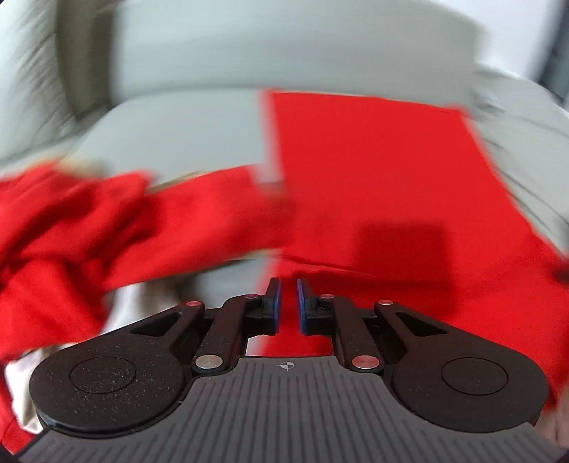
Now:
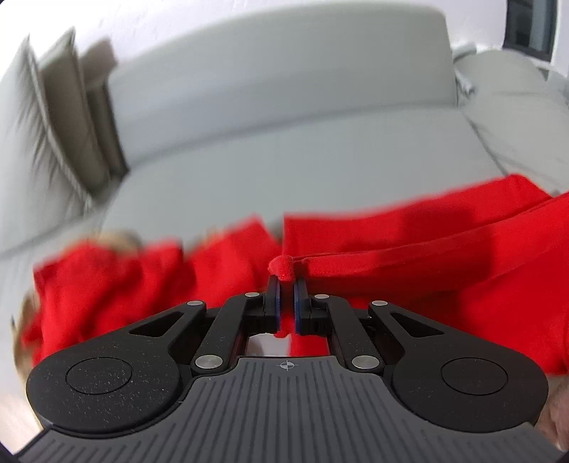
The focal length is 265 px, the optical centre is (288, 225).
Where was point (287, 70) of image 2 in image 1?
[317, 33]
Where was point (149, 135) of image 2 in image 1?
[151, 67]
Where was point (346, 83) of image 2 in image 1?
[374, 63]
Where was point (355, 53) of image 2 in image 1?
[391, 36]
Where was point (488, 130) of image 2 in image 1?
[505, 150]
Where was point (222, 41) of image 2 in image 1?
out of view
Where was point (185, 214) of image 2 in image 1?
[172, 155]
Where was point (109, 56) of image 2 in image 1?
out of view
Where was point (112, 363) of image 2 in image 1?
on the gripper
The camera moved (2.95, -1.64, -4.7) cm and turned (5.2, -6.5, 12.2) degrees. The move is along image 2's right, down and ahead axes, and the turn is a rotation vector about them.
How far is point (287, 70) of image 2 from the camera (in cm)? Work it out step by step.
In image 1: (317, 33)
Lens distortion: too large to triangulate
Depth ≈ 48.6 cm
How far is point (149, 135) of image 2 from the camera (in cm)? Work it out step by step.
In image 1: (151, 67)
Lens distortion: too large to triangulate
Depth ≈ 55.1 cm
